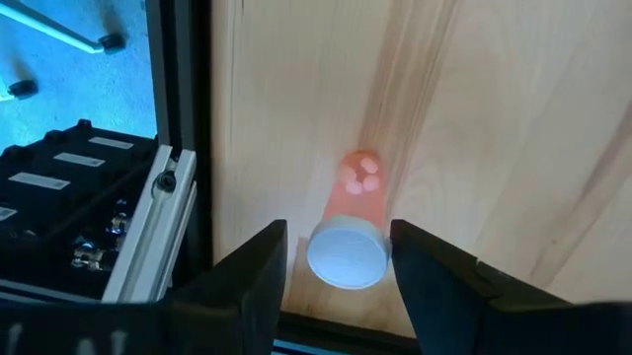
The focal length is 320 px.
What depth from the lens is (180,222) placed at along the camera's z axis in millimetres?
160

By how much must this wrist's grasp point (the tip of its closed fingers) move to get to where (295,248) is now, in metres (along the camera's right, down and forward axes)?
(-0.022, 0.023, 0.073)

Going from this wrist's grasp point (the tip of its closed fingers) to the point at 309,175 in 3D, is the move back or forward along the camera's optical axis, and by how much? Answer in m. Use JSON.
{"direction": "forward", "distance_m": 0.048}

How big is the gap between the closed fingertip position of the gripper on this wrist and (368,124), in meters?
0.05

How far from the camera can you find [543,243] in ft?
0.51

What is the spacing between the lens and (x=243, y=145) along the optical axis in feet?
0.51

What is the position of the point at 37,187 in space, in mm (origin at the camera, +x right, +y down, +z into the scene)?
(-224, 10, 253)

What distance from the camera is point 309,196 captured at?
0.536ft

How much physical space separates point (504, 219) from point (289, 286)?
4.94 inches

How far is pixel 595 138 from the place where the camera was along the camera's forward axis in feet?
0.42

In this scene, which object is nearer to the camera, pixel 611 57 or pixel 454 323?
pixel 454 323

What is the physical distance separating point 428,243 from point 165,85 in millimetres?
128

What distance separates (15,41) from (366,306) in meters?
1.33

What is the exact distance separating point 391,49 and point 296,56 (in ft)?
0.12

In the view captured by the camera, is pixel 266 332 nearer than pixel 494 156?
Yes

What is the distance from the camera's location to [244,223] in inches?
7.05

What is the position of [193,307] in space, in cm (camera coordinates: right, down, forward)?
(-1.5, 1.6, 3.8)

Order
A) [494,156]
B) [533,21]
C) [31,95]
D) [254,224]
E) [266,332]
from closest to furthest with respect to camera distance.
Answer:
[266,332]
[533,21]
[494,156]
[254,224]
[31,95]

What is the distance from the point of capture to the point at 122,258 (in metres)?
0.14

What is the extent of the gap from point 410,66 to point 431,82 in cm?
1.1

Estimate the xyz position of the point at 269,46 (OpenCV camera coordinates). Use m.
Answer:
(-0.019, -0.053, 0.132)

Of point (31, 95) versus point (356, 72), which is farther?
point (31, 95)

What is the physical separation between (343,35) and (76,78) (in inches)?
46.90

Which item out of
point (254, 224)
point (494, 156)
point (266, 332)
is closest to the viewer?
point (266, 332)

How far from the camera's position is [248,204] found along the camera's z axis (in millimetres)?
172

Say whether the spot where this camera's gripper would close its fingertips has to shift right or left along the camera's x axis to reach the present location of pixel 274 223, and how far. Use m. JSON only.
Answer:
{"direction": "left", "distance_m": 0.023}

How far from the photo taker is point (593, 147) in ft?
0.43
